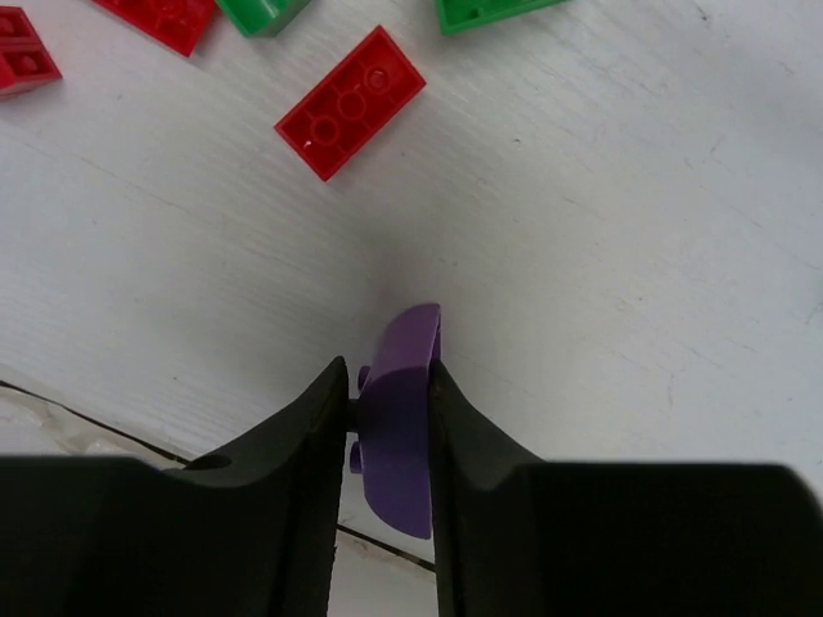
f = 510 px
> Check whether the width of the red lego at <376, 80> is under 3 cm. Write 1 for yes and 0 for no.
1
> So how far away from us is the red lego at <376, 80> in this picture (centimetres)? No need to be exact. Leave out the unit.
11
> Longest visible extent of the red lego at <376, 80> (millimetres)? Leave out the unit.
31
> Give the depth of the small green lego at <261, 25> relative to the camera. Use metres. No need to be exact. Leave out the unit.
0.10
